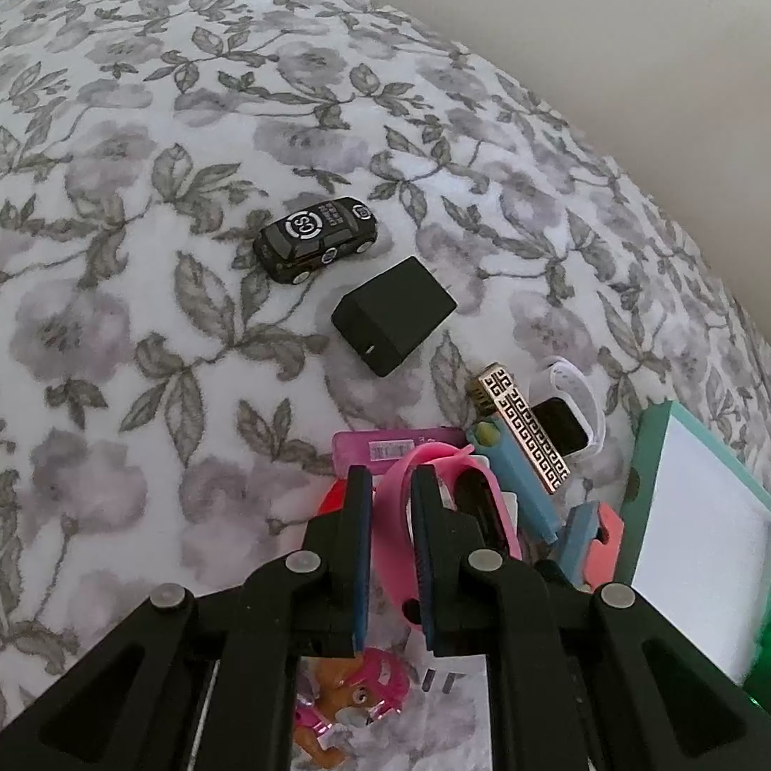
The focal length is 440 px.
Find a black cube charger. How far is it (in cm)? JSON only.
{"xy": [393, 313], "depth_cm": 20.9}
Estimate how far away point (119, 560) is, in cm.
15.4
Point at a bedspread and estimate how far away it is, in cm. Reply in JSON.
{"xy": [75, 405], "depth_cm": 16.8}
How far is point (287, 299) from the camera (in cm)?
22.3
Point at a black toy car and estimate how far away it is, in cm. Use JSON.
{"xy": [295, 246], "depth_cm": 20.7}
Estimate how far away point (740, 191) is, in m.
0.364
